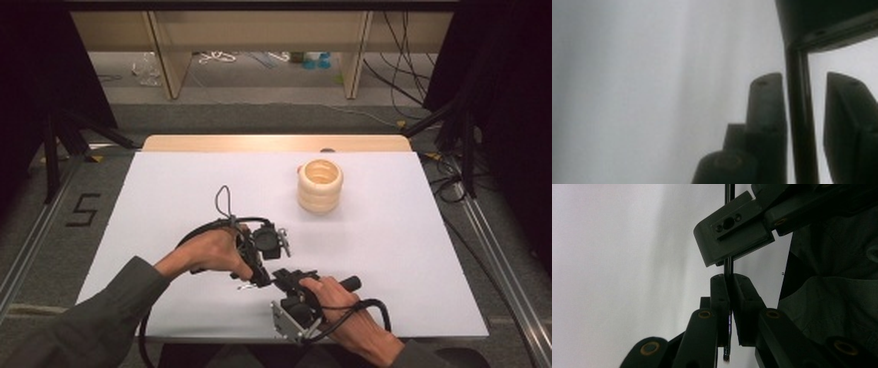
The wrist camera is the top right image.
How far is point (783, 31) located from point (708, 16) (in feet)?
0.307

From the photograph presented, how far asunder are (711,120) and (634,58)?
0.051 meters

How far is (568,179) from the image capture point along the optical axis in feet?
0.431

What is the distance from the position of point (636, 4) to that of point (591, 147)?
0.186ft

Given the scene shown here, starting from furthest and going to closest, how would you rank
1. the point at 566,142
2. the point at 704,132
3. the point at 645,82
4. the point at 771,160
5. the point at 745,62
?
the point at 745,62
the point at 704,132
the point at 645,82
the point at 566,142
the point at 771,160

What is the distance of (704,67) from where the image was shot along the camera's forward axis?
17.9 centimetres

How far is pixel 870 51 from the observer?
354 mm

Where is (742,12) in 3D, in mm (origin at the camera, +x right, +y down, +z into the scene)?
(15, -43, 200)

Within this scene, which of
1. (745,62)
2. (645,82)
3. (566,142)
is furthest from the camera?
(745,62)

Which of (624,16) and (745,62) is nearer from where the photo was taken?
(624,16)

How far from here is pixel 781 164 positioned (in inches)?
3.05

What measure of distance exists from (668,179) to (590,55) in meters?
0.061

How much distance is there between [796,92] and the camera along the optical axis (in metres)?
0.081

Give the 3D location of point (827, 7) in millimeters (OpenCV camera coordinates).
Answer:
(25, -19, 81)

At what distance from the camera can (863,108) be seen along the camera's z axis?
8.0 centimetres

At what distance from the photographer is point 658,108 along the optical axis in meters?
0.159

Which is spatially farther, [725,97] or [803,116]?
[725,97]

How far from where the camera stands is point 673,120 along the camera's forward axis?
0.165 meters

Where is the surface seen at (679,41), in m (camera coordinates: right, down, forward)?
(-0.015, -0.022, 0.168)

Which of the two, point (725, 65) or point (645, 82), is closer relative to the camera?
point (645, 82)

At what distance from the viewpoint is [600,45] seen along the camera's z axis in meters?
0.140

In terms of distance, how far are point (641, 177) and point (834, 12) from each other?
4.10 inches
